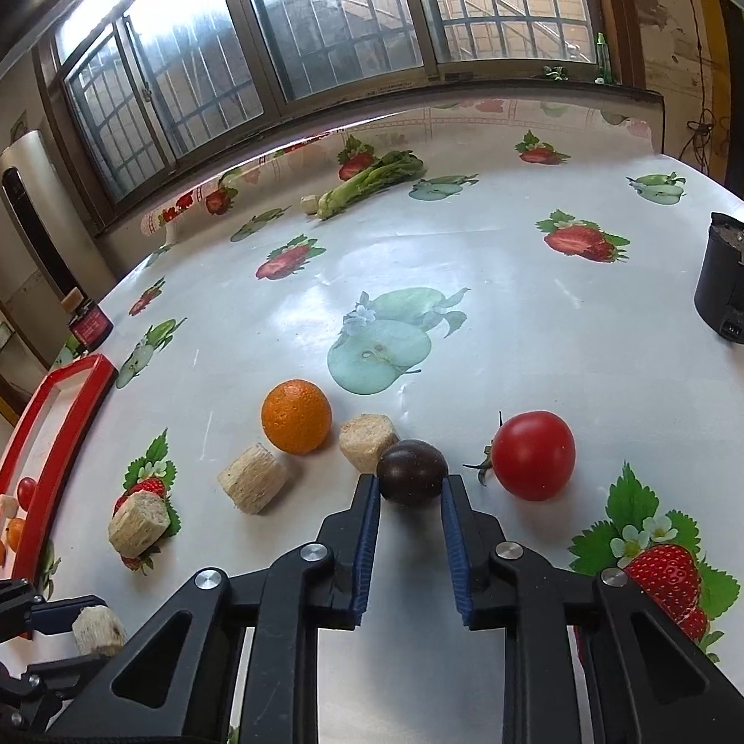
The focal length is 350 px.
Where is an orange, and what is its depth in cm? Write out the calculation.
Location: (295, 409)
Edge pixels: (278, 385), (314, 448)
Apparent span = √((314 − 278)² + (448 − 385)²) = 73 px
Actual span ≈ 3.4 cm
Distance = focal length × actual span / apparent span = 350 × 3.4 / 73 = 16.3 cm
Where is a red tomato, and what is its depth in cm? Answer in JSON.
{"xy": [533, 450], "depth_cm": 11.5}
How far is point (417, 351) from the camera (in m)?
0.194
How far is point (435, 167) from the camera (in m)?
0.410
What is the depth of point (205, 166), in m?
1.101
